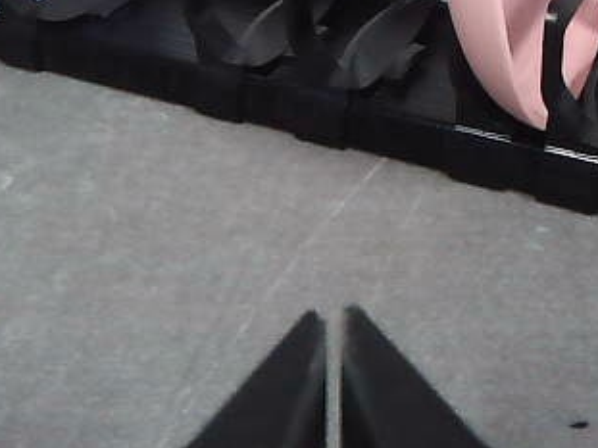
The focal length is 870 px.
<question>how far is the spot at pixel (277, 108) from the black rack at (333, 83) in real life</question>
<answer>Around 28mm, point to point.</answer>
<question>is the spot at pixel (448, 283) more distant from the lens than the spot at pixel (277, 108)
Yes or no?</question>
<answer>No.</answer>
<question>Say the depth of the spot at pixel (35, 197).</question>
<answer>The spot at pixel (35, 197) sits about 355mm away.</answer>
<question>Estimate how far the spot at pixel (448, 283) lies from the spot at pixel (108, 310) in the physical scene.</question>
<answer>Around 116mm.</answer>
